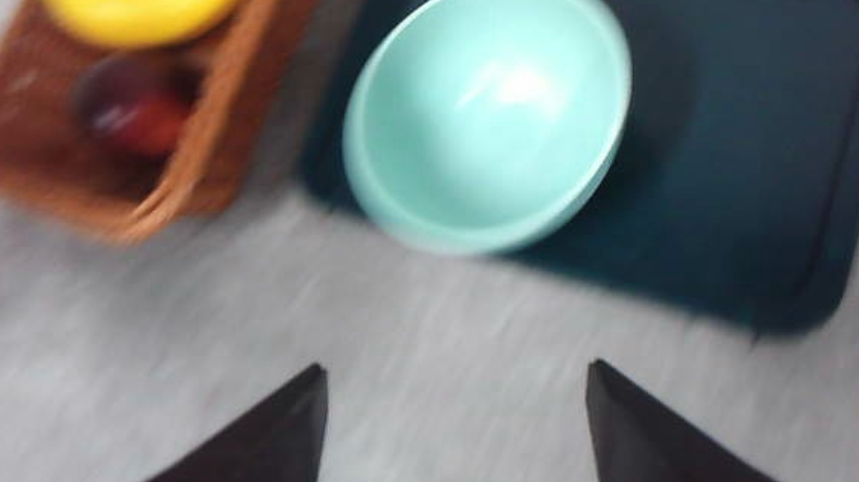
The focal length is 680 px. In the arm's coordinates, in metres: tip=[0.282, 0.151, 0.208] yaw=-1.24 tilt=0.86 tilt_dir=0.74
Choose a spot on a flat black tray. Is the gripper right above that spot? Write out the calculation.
Flat black tray: at (777, 132)
Where the gripper would land: (642, 455)
Error right in the image ~ 0.069 m
Error up in the image ~ 0.128 m
Image right, in the arm's axes = (cos(yaw), sin(yaw)) = (cos(-1.24), sin(-1.24)) = (0.325, -0.946)
Image up, in the arm's axes = (-sin(yaw), cos(yaw)) = (0.946, 0.325)
Move = error right * image right + error up * image up = 0.069 * (0.325, -0.946) + 0.128 * (0.946, 0.325) = (0.144, -0.024) m
Target = tip + move = (0.282, 0.151) + (0.144, -0.024) = (0.426, 0.127) m
Distance to move = sqrt(0.144**2 + (-0.024)**2) = 0.146 m
Lined up (within 0.02 m)? 0.146 >= 0.02, so no
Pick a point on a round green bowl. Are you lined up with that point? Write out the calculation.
Round green bowl: at (489, 111)
Where the gripper would land: (642, 455)
Error right in the image ~ -0.055 m
Error up in the image ~ 0.162 m
Image right, in the arm's axes = (cos(yaw), sin(yaw)) = (cos(-1.24), sin(-1.24)) = (0.325, -0.946)
Image up, in the arm's axes = (-sin(yaw), cos(yaw)) = (0.946, 0.325)
Move = error right * image right + error up * image up = -0.055 * (0.325, -0.946) + 0.162 * (0.946, 0.325) = (0.135, 0.105) m
Target = tip + move = (0.282, 0.151) + (0.135, 0.105) = (0.417, 0.256) m
Distance to move = sqrt(0.135**2 + 0.105**2) = 0.171 m
Lined up (within 0.02 m)? 0.171 >= 0.02, so no
